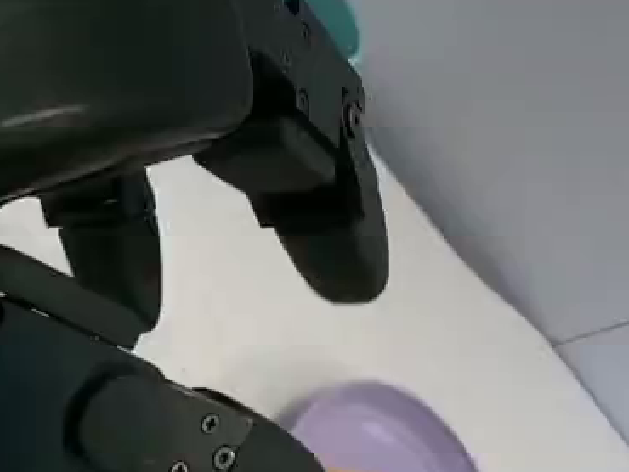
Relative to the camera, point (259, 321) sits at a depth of 13.8 inches.
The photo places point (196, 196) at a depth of 14.1 inches.
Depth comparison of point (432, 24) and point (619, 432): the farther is point (619, 432).
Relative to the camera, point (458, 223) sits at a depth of 22.5 inches.
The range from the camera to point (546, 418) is 21.6 inches.
